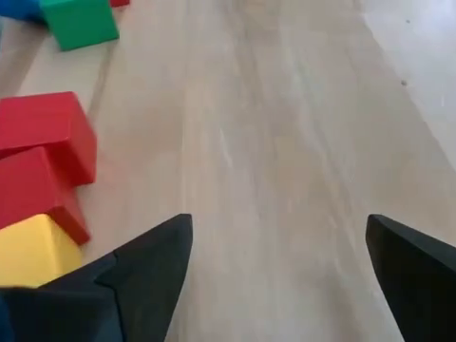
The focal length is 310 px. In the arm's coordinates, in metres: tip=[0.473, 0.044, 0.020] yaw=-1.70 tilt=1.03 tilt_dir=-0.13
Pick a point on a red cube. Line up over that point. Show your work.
Red cube: at (38, 120)
Where the gripper would land: (277, 252)
Offset right in the picture: about -0.098 m
Offset up in the picture: about 0.040 m
Picture right, in the arm's axes = (cos(yaw), sin(yaw)) = (cos(-1.70), sin(-1.70)) = (-0.129, -0.992)
Picture up, in the arm's axes = (-sin(yaw), cos(yaw)) = (0.992, -0.129)
Move = offset right * picture right + offset up * picture up = -0.098 * (-0.129, -0.992) + 0.040 * (0.992, -0.129) = (0.052, 0.092) m
Target = tip + move = (0.473, 0.044) + (0.052, 0.092) = (0.525, 0.136) m
Distance to move = sqrt(0.052^2 + 0.092^2) = 0.106 m
Lined up before the move (within 0.02 m)? 0.106 >= 0.02, so no
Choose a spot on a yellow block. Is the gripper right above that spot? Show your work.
Yellow block: at (24, 256)
Where the gripper would land: (277, 252)
Offset right in the picture: about -0.080 m
Offset up in the picture: about -0.016 m
Picture right, in the arm's axes = (cos(yaw), sin(yaw)) = (cos(-1.70), sin(-1.70)) = (-0.129, -0.992)
Picture up, in the arm's axes = (-sin(yaw), cos(yaw)) = (0.992, -0.129)
Move = offset right * picture right + offset up * picture up = -0.080 * (-0.129, -0.992) + (-0.016) * (0.992, -0.129) = (-0.006, 0.081) m
Target = tip + move = (0.473, 0.044) + (-0.006, 0.081) = (0.467, 0.125) m
Distance to move = sqrt((-0.006)^2 + 0.081^2) = 0.081 m
Lined up (within 0.02 m)? 0.081 >= 0.02, so no
